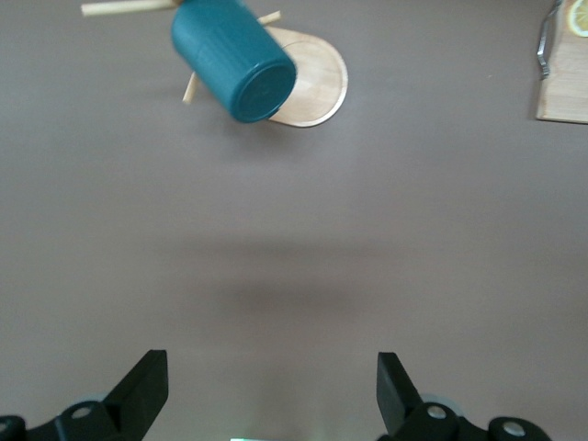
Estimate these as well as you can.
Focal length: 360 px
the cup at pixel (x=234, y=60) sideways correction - 4 cm left
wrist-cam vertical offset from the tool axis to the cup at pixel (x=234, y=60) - 19 cm up
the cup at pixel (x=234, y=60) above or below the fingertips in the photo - above
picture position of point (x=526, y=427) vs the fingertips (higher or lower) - lower
